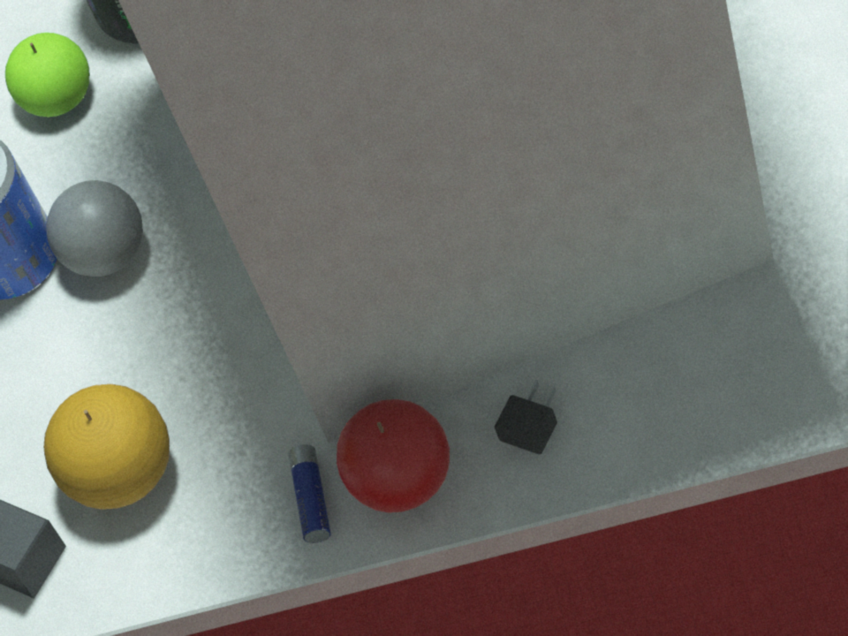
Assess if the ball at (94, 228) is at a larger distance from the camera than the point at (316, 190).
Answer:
Yes.
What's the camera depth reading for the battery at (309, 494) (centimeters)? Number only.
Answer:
195
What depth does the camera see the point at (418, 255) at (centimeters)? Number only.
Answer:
185
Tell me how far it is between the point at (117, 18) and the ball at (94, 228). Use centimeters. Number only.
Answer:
20
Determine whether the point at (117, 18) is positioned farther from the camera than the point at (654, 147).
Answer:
Yes.
